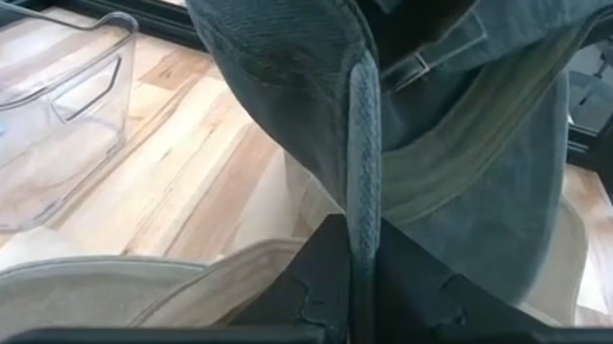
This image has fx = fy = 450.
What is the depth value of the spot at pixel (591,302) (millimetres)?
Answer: 368 millimetres
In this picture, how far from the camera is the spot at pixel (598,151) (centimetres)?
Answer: 52.6 centimetres
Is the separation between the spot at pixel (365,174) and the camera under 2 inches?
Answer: no
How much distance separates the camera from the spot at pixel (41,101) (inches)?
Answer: 10.9 inches
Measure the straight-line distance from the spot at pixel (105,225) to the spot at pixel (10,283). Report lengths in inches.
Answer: 4.7 inches
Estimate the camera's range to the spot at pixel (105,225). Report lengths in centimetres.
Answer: 33.4 centimetres
